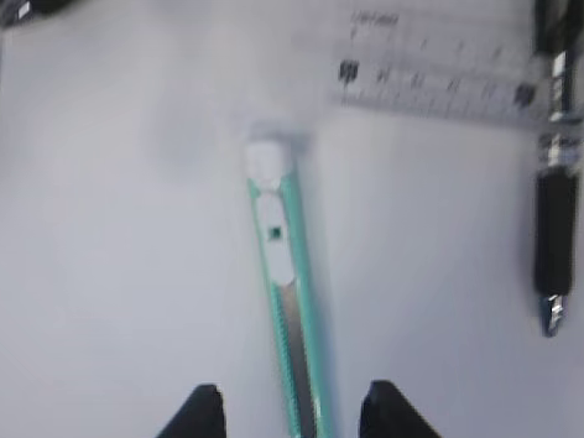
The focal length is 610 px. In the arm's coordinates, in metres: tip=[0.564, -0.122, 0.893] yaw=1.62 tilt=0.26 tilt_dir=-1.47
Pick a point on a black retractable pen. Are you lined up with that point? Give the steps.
Black retractable pen: pixel (553, 217)
Going straight down, the gripper lands at: (355, 229)
Gap right in the picture ≈ 0.060 m
Gap up in the picture ≈ 0.012 m
Picture right, in the arm's axes = (cos(yaw), sin(yaw)) = (cos(1.62), sin(1.62)) = (-0.049, 0.999)
Picture up, in the arm's axes = (-sin(yaw), cos(yaw)) = (-0.999, -0.049)
Move = gap right · picture right + gap up · picture up = 0.060 · (-0.049, 0.999) + 0.012 · (-0.999, -0.049) = (-0.015, 0.059) m
New position = tip + move = (0.564, -0.122) + (-0.015, 0.059) = (0.549, -0.063) m
Distance to move = √((-0.015)² + 0.059²) = 0.061 m
Lined up (within 0.02 m)? 0.061 ≥ 0.02, so no
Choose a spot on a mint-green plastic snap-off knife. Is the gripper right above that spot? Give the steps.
Mint-green plastic snap-off knife: pixel (275, 194)
Going straight down, the gripper lands at: (355, 229)
Gap right in the picture ≈ -0.026 m
Gap up in the picture ≈ 0.012 m
Picture right, in the arm's axes = (cos(yaw), sin(yaw)) = (cos(1.62), sin(1.62)) = (-0.049, 0.999)
Picture up, in the arm's axes = (-sin(yaw), cos(yaw)) = (-0.999, -0.049)
Move = gap right · picture right + gap up · picture up = -0.026 · (-0.049, 0.999) + 0.012 · (-0.999, -0.049) = (-0.011, -0.027) m
New position = tip + move = (0.564, -0.122) + (-0.011, -0.027) = (0.553, -0.149) m
Distance to move = √((-0.011)² + (-0.027)²) = 0.029 m
Lined up (within 0.02 m)? 0.029 ≥ 0.02, so no
